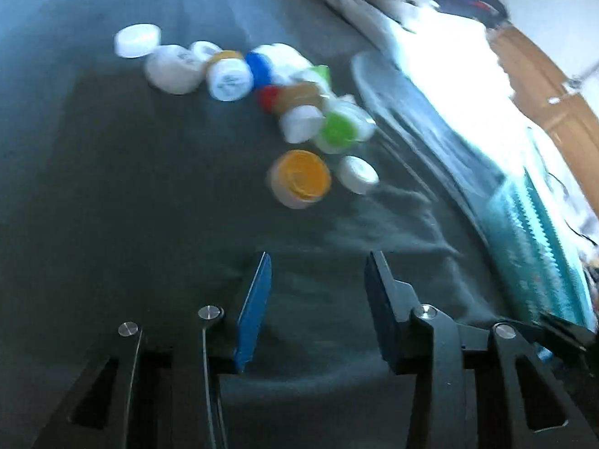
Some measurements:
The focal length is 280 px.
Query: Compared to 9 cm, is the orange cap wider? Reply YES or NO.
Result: NO.
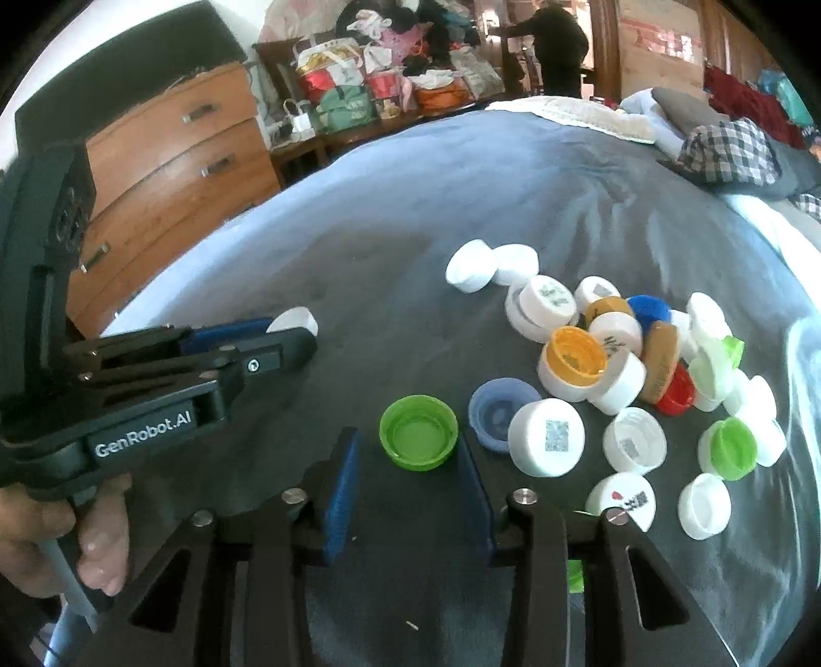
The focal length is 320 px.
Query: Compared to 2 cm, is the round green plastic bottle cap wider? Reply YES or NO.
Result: YES.
